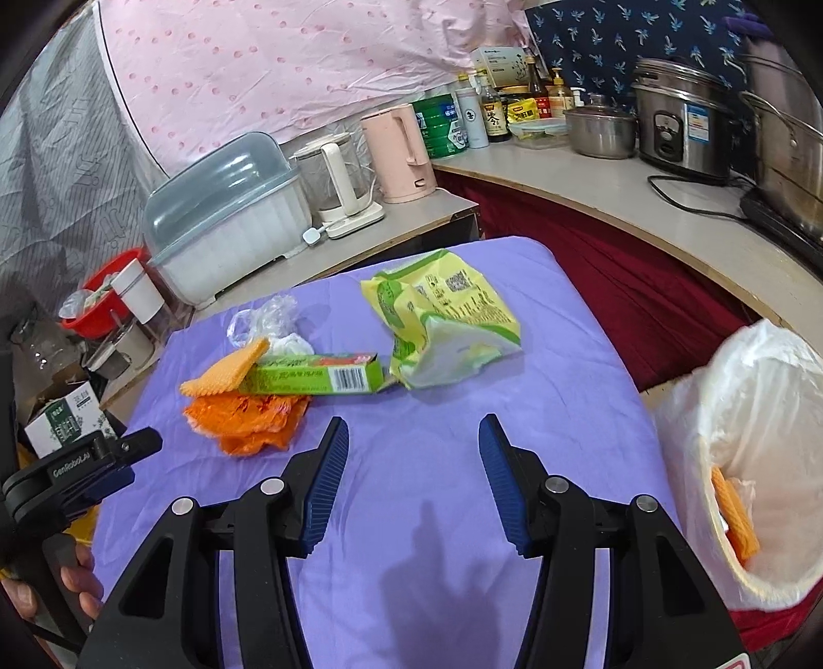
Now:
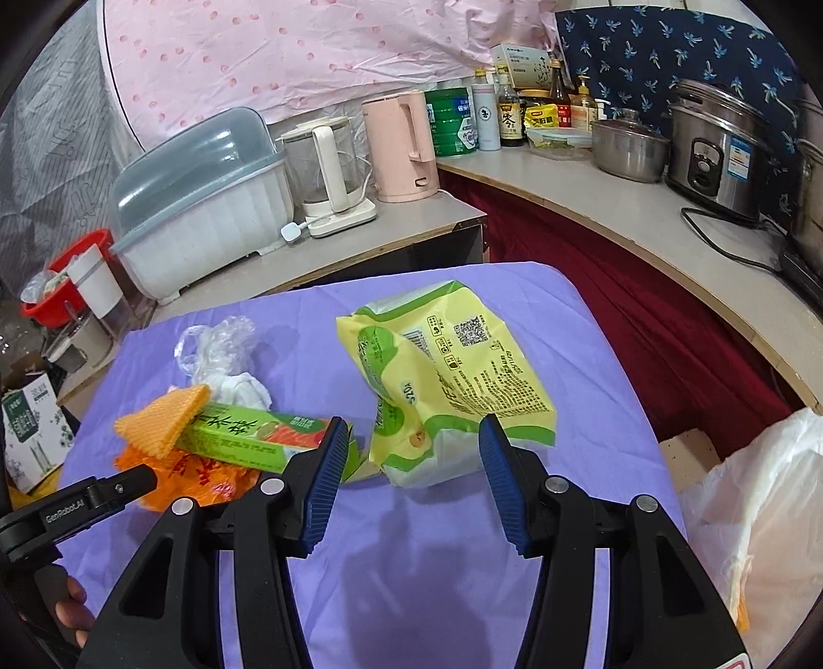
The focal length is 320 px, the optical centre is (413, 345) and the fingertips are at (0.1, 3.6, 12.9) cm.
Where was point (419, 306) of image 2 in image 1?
[419, 268]
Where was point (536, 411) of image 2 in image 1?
[502, 322]
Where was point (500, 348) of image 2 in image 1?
[478, 289]
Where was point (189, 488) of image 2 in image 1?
[251, 419]
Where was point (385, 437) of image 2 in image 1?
[401, 360]
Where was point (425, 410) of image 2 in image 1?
[428, 328]
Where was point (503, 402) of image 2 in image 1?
[479, 318]
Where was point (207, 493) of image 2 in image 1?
[268, 414]
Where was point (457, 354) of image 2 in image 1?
[448, 297]
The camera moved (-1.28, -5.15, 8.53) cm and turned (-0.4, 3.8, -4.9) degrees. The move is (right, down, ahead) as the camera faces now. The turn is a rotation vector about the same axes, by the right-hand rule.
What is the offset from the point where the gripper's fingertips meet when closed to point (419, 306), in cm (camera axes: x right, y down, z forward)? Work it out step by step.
In image 1: (419, 268)
Lens distortion: too large to triangulate
Estimated depth ≈ 22.3 cm
Right of the camera = (x − centre x) × depth / focal length = (419 − 413) × 22.3 / 320 = 0.4 cm
Down from the camera = (y − centre y) × depth / focal length = (306 − 345) × 22.3 / 320 = -2.7 cm
From the fingertips = (right, down, depth) − fingertips = (0.4, -2.7, 22.3) − (0.1, 3.6, 12.9) = (0.3, -6.3, 9.4) cm
Is that point where the fingertips would close? no
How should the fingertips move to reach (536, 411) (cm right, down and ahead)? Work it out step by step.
In image 1: (502, 322)
Lens distortion: too large to triangulate
Estimated depth ≈ 16.5 cm
Right of the camera ≈ 6.8 cm
Down from the camera ≈ 3.6 cm
From the fingertips = (right, down, depth) − fingertips = (6.8, 3.6, 16.5) − (0.1, 3.6, 12.9) = (6.7, 0.0, 3.6) cm
Is that point where the fingertips would close? no
